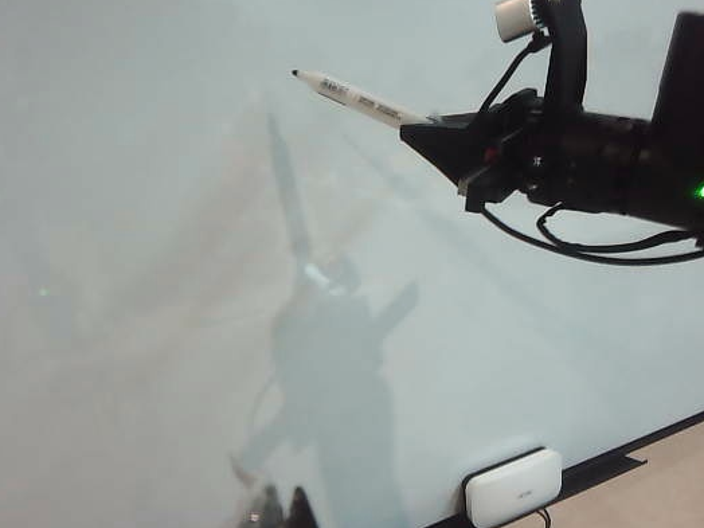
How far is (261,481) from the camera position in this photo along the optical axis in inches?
23.29

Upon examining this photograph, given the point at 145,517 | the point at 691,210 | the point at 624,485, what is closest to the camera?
the point at 691,210

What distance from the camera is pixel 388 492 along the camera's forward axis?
0.663 meters

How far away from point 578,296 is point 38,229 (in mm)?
567

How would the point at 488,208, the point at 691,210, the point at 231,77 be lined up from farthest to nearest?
the point at 488,208, the point at 231,77, the point at 691,210

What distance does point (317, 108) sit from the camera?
530mm

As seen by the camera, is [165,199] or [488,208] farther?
[488,208]

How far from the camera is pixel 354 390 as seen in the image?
2.013 ft

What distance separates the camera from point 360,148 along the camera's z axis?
0.556 meters

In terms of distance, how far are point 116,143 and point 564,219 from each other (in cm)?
46.9

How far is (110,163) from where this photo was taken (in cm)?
46.8

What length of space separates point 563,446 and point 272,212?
0.489 m

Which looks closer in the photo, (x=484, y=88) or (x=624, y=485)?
(x=484, y=88)

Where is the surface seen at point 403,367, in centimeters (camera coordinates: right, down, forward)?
(5.4, 10.8, 63.4)

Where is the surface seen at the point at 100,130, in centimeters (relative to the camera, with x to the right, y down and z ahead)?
(-19.0, -10.1, 45.9)

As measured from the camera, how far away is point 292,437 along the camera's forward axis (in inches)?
23.46

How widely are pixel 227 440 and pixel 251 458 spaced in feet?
0.110

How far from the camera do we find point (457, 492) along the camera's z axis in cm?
70.6

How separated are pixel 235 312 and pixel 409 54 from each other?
11.03 inches

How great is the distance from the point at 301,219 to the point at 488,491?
1.267 ft

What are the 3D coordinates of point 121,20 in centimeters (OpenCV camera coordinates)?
(-16.9, -17.9, 44.8)

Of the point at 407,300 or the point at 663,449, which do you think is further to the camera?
the point at 663,449

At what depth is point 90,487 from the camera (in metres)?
0.521
